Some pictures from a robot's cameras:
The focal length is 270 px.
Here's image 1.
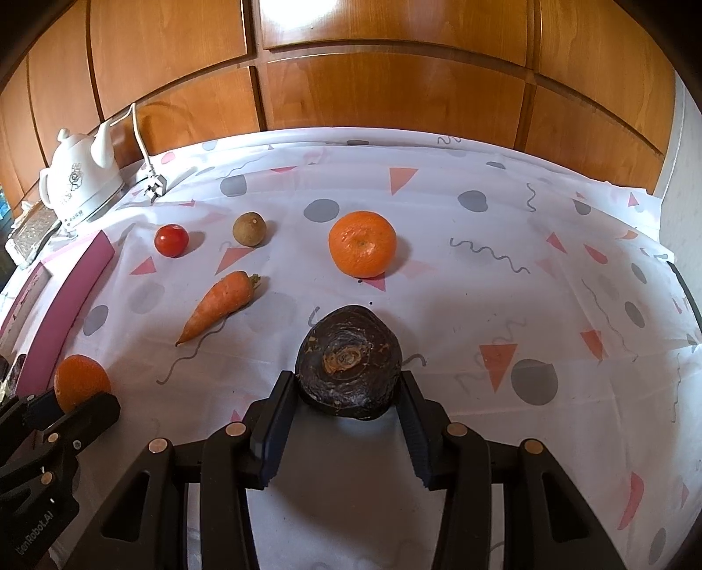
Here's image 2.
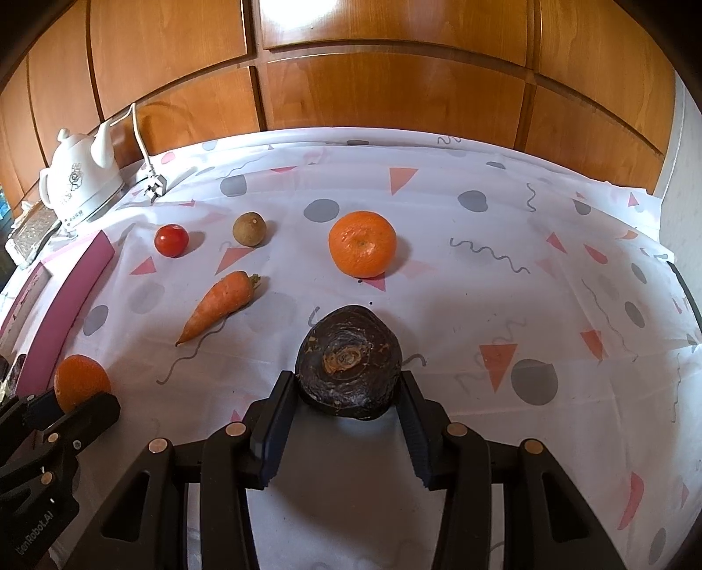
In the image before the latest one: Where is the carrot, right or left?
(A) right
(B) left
B
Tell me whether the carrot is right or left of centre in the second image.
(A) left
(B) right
A
